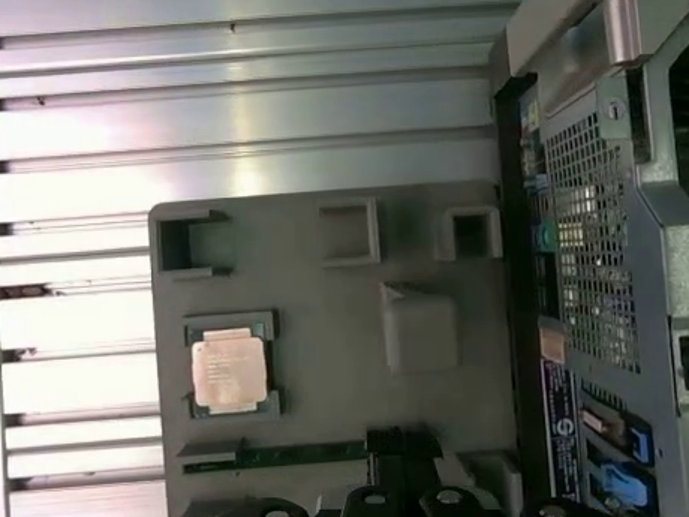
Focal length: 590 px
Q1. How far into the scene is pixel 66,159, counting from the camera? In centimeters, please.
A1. 37.7 centimeters

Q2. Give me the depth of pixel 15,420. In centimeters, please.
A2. 38.1 centimeters

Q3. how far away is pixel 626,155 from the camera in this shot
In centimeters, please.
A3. 22.5 centimeters

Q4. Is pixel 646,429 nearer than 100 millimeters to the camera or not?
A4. No

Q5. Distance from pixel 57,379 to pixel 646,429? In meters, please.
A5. 0.332 meters

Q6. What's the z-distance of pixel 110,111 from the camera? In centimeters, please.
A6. 37.5 centimeters

